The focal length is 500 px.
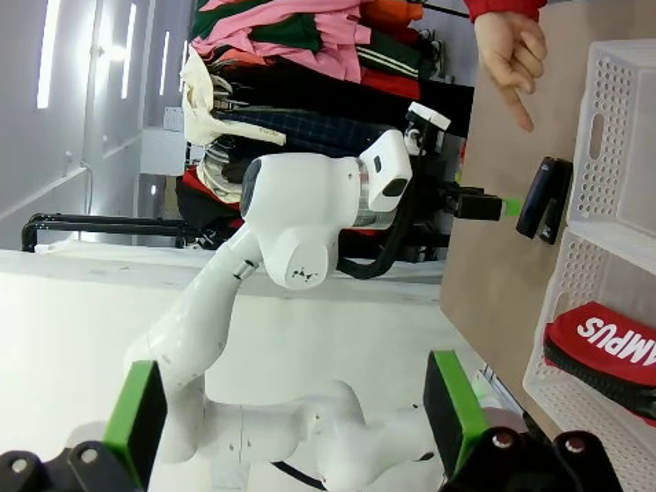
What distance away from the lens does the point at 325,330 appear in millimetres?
1967

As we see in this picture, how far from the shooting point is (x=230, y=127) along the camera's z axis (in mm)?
1697

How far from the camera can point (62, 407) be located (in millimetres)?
1713

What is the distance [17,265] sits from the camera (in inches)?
65.82

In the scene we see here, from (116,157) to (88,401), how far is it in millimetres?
2834

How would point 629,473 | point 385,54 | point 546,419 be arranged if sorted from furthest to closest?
point 385,54 → point 546,419 → point 629,473

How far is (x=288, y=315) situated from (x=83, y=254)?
1.03 metres

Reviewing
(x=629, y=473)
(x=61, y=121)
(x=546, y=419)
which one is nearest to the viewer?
(x=629, y=473)

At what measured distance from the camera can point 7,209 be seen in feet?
7.49

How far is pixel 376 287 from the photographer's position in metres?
2.17

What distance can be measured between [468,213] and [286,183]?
0.727 ft

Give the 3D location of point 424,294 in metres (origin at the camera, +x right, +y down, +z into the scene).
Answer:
(0.426, 0.216, 2.178)

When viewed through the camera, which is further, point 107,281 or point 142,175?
point 142,175

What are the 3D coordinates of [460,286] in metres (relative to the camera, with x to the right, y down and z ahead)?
(0.254, 0.079, 0.939)

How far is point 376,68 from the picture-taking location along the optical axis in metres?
1.72

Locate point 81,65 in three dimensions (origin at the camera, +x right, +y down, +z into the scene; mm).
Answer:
(-1688, -1246, 2999)

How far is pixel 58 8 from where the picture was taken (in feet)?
8.07

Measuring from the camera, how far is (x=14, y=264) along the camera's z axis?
1687 mm

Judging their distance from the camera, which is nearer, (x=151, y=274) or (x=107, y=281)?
(x=107, y=281)

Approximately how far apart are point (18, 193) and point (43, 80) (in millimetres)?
687

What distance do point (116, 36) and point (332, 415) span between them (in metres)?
3.74

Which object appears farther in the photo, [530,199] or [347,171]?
[530,199]

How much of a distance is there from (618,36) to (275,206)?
1.576ft
